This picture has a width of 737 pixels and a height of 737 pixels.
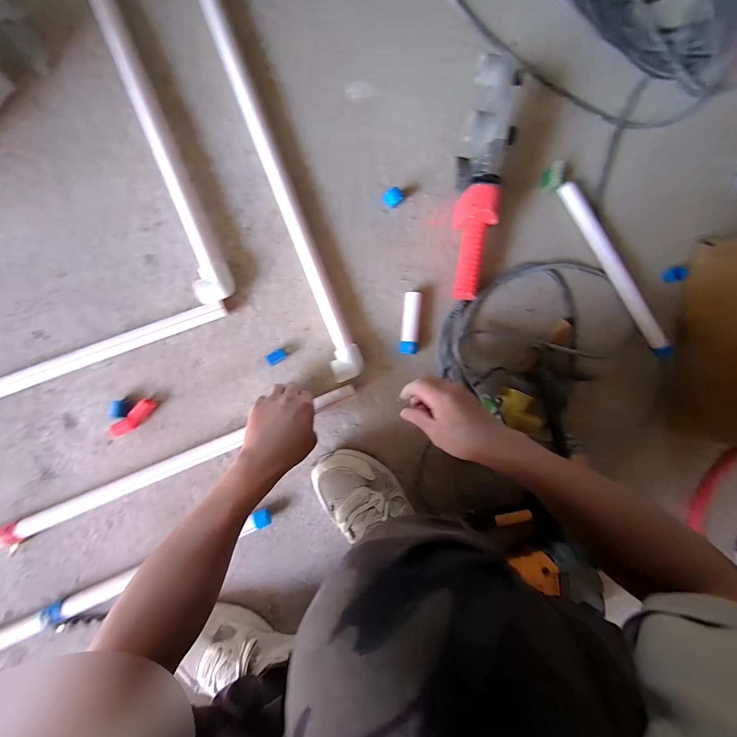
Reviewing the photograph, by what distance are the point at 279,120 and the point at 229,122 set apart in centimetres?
7.4

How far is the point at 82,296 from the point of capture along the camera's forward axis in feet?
1.529

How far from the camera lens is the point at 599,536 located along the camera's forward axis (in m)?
0.318

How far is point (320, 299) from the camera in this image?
0.496m

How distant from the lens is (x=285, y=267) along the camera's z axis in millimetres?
504

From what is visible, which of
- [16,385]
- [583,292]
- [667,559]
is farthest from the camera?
[583,292]

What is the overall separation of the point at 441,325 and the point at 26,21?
0.734 meters

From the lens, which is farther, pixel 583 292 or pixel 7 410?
pixel 583 292

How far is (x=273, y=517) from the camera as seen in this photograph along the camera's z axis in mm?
530

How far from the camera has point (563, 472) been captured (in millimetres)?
338

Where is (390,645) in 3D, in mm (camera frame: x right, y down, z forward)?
(8, 97, 110)

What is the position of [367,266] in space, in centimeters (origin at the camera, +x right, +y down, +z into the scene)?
(-0.1, -17.0, 52.7)

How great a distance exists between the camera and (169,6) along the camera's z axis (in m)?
0.464

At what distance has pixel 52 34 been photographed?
0.449 metres

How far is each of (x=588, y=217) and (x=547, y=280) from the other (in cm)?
12.9

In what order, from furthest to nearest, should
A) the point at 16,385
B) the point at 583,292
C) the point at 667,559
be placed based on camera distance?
the point at 583,292, the point at 16,385, the point at 667,559

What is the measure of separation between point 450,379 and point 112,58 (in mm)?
669

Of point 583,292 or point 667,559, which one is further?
point 583,292

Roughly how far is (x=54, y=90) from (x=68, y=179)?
0.130m

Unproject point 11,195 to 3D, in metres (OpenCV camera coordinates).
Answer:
(-0.489, -0.237, 0.433)

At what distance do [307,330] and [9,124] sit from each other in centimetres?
48.2

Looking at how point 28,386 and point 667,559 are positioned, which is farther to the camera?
point 28,386

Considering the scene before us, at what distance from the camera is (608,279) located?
0.584m
